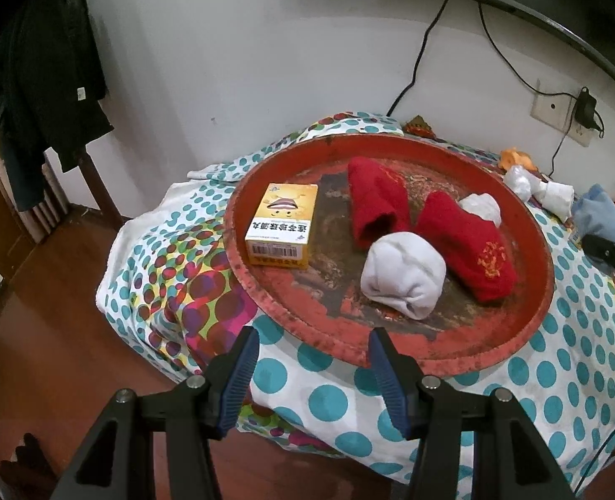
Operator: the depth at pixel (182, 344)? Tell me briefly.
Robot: 302mm from the camera.
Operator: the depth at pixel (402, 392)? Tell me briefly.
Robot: 69mm from the camera.
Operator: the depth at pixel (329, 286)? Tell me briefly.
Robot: 202mm from the camera.
